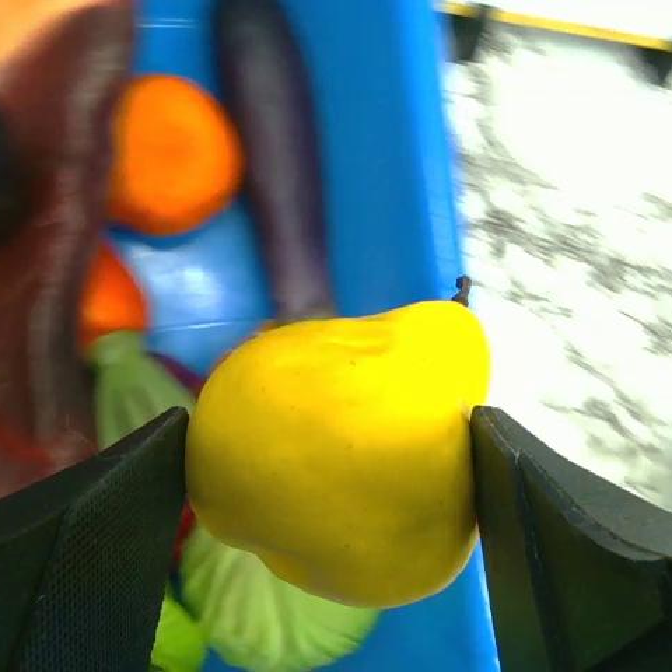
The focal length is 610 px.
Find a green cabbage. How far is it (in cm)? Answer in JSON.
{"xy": [275, 629], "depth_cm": 25.5}
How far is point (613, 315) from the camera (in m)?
0.412
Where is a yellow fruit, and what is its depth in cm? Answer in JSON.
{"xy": [332, 479], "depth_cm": 11.9}
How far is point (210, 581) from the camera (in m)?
0.258
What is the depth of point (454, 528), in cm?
12.9
